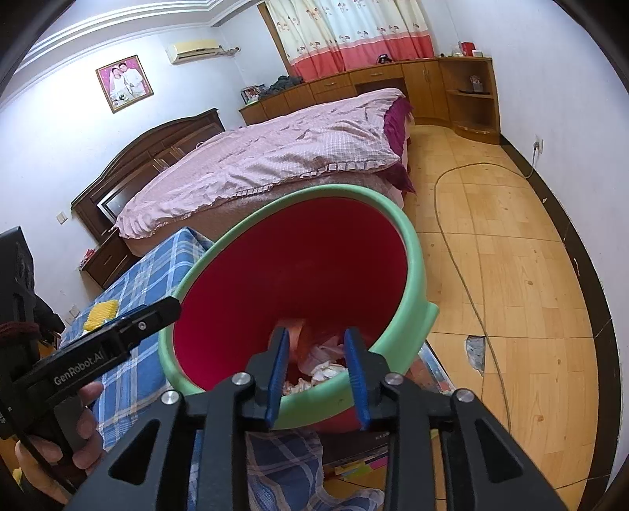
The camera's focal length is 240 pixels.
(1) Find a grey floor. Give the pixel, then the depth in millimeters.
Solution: I don't see a grey floor.
